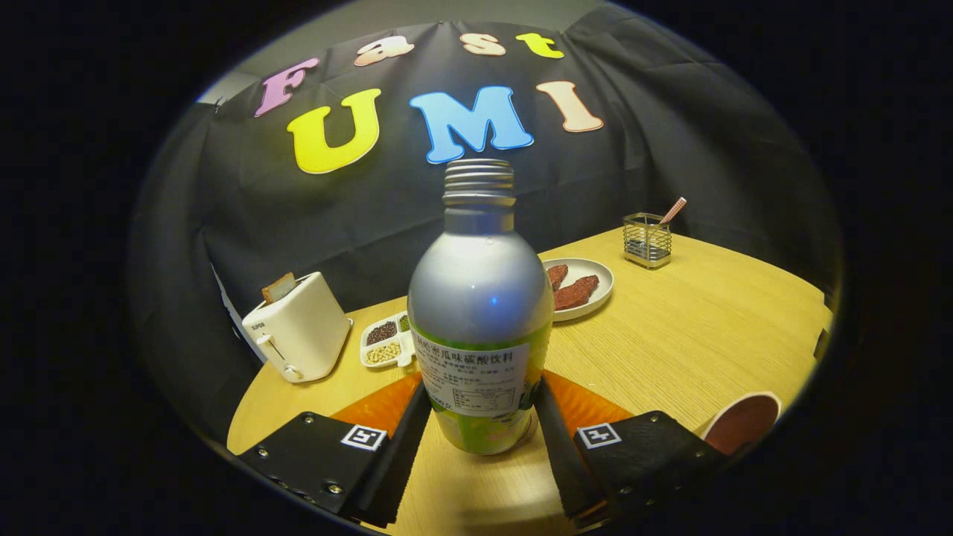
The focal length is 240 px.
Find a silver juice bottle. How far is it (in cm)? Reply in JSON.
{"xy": [480, 298], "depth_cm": 7.9}
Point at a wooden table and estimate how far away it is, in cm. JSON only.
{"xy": [685, 327], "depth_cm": 25.0}
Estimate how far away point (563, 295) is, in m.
0.376
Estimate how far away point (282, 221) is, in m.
0.499
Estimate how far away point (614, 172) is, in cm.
72.8
